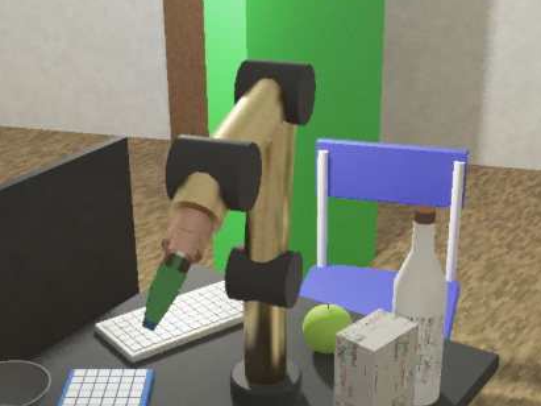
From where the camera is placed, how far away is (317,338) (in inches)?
59.71

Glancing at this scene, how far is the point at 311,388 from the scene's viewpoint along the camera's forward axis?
1461 millimetres

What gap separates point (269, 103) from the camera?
1240 mm

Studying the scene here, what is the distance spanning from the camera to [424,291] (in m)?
1.341

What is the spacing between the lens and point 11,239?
1.664 metres

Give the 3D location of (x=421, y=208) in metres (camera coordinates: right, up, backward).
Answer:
(0.209, -0.008, -1.332)

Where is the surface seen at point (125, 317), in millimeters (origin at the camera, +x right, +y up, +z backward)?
(-247, -194, -1637)

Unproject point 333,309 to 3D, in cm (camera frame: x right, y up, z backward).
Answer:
(10.1, -17.0, -153.6)

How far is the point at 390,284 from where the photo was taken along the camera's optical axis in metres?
2.751

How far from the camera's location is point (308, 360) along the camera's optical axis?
5.034 ft

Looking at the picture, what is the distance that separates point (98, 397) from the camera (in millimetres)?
1417

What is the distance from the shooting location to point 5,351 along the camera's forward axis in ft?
5.596
